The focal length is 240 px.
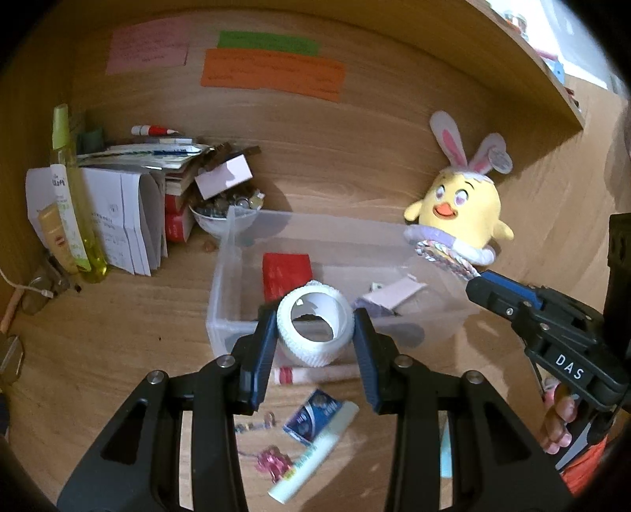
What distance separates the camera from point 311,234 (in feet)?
1.00

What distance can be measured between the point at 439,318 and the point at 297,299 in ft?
0.50

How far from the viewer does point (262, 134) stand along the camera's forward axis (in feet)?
1.08

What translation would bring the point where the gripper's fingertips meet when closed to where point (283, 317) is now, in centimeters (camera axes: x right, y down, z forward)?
(-1.4, -0.7, -2.3)

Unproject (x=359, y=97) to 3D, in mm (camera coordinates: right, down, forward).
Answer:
(68, -245, 315)

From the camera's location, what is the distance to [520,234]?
311 millimetres

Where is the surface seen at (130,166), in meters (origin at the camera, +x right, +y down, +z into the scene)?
(-0.197, -0.095, 0.190)

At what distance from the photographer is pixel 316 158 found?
1.213 ft

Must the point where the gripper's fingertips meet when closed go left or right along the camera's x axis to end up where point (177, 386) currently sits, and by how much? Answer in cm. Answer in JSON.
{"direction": "left", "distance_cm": 4.7}

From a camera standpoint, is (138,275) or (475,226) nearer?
(138,275)

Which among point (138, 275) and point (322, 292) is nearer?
point (322, 292)

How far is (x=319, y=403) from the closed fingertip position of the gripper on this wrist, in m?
0.10

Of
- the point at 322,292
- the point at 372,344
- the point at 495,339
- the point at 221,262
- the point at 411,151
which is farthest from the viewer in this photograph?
the point at 411,151

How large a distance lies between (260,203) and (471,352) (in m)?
0.36

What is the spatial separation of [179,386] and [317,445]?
0.445 ft

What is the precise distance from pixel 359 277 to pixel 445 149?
0.29 m

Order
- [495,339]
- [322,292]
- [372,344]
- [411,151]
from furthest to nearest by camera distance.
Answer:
[411,151]
[495,339]
[322,292]
[372,344]

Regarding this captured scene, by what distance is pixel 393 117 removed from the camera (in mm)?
343

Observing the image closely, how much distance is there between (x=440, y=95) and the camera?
319 millimetres

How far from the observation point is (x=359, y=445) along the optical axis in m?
0.16

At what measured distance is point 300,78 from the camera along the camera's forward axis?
0.932ft

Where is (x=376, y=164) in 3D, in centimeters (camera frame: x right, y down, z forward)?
(10.6, -15.9, 39.4)

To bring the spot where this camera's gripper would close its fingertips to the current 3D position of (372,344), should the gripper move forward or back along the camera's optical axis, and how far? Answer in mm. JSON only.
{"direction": "back", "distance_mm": 45}

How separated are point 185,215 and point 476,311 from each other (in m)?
0.37

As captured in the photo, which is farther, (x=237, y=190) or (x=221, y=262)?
(x=237, y=190)

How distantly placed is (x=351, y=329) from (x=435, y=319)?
0.13 m

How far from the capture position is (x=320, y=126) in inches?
13.30
